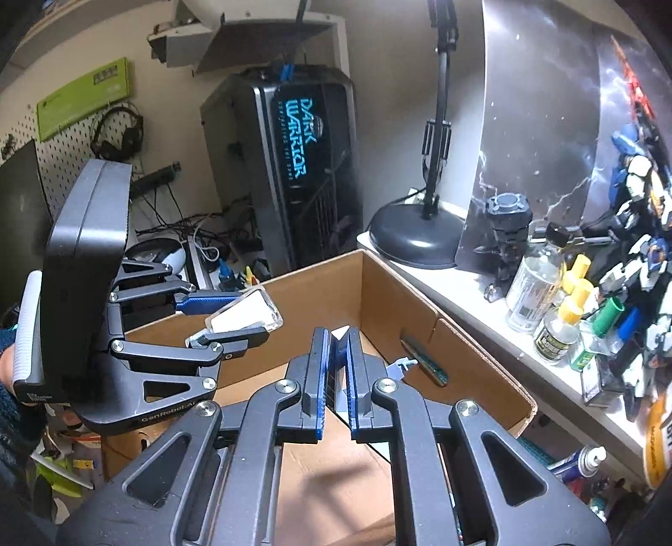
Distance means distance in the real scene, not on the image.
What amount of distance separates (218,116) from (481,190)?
516mm

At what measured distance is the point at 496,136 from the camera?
20.2 cm

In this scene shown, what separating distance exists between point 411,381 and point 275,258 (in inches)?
12.66

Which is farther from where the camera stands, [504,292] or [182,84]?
[182,84]

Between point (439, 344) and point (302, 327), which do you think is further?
point (302, 327)

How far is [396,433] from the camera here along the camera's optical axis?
60 mm

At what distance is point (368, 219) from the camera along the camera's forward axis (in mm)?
554

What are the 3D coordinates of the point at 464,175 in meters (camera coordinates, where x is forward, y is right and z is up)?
(0.349, 0.205, 0.149)

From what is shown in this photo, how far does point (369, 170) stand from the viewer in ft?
1.658

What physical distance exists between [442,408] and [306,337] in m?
0.301

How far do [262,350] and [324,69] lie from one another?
462mm

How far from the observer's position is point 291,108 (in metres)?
0.327

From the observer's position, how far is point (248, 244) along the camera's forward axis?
86.7 cm

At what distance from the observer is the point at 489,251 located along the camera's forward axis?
0.248 metres

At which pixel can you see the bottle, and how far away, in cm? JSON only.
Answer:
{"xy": [248, 315], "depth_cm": 18.3}

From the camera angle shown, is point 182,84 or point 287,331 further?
point 182,84

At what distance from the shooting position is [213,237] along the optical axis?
85.7 cm

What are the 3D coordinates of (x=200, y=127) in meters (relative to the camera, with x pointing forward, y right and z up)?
(0.688, -0.446, 0.477)
